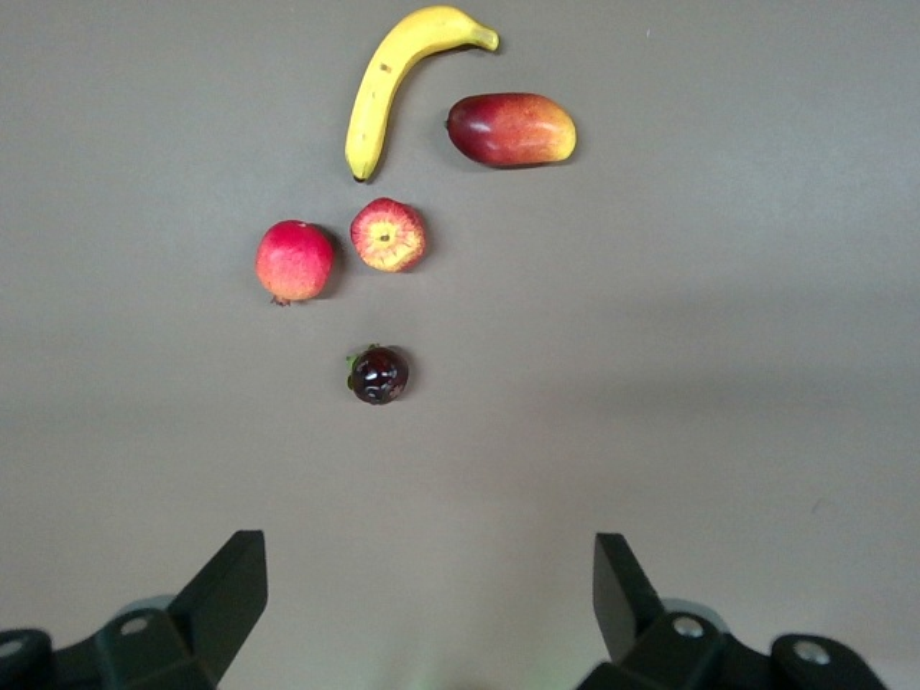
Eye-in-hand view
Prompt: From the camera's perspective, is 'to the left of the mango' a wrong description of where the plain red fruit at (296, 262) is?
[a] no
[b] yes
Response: [a]

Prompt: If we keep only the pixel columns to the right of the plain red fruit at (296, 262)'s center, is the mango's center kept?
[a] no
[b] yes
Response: [b]

